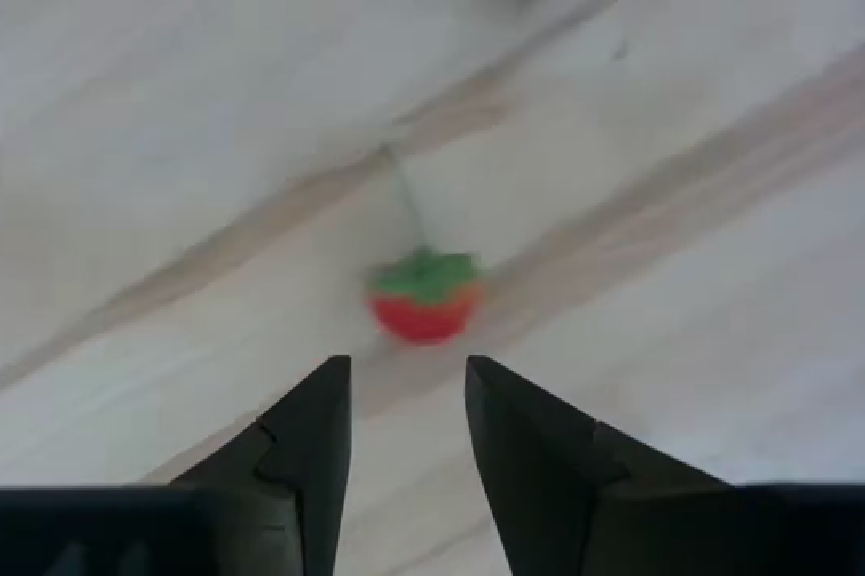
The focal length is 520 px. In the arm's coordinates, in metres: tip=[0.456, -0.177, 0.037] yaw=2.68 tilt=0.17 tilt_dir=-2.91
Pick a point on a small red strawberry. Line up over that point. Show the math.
Small red strawberry: at (422, 300)
Going straight down, the gripper lands at: (387, 334)
Gap right in the image ≈ 0.009 m
Gap up in the image ≈ 0.010 m
Image right, in the arm's axes = (cos(yaw), sin(yaw)) = (cos(2.68), sin(2.68)) = (-0.895, 0.445)
Image up, in the arm's axes = (-sin(yaw), cos(yaw)) = (-0.445, -0.895)
Move = gap right * image right + gap up * image up = 0.009 * (-0.895, 0.445) + 0.010 * (-0.445, -0.895) = (-0.013, -0.005) m
Goal = tip + move = (0.456, -0.177) + (-0.013, -0.005) = (0.443, -0.182) m
Distance to move = sqrt((-0.013)^2 + (-0.005)^2) = 0.014 m
Lined up to begin with (within 0.02 m)? 0.014 < 0.02, so yes
